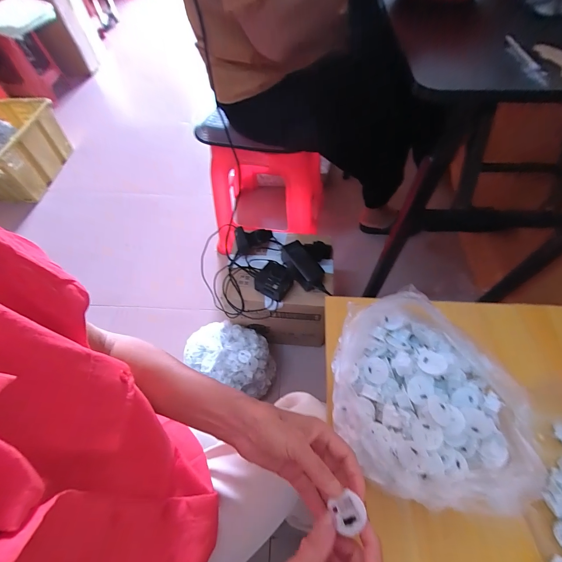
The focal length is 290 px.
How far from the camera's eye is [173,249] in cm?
150.9

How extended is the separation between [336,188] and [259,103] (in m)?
0.583

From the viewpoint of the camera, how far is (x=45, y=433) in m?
0.203

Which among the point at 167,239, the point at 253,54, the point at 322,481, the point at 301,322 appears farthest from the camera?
the point at 167,239

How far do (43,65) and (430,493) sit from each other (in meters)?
2.890

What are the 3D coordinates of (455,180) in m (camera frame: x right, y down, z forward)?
(0.313, -0.180, 0.522)

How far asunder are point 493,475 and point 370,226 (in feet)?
3.396

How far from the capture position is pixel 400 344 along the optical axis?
39.5 cm

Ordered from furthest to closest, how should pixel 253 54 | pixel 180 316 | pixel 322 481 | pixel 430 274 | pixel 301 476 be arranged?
pixel 430 274 → pixel 180 316 → pixel 253 54 → pixel 301 476 → pixel 322 481

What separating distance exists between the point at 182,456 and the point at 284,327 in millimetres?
515

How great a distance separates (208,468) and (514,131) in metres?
0.859

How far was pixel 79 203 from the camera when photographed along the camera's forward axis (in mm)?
1556

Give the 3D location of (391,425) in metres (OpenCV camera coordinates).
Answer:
(0.129, 0.168, 0.340)

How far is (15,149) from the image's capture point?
1.272 metres

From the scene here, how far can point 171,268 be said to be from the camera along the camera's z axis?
1550mm

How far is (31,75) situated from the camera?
1735 mm

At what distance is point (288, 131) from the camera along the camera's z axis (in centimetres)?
83.8

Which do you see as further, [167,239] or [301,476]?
[167,239]

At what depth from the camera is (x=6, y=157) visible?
124.1 centimetres

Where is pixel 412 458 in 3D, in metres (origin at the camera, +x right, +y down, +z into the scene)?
(0.143, 0.194, 0.319)

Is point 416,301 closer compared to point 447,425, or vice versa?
point 447,425

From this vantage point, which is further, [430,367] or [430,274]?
[430,274]

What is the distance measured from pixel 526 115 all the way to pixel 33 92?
2.398 meters
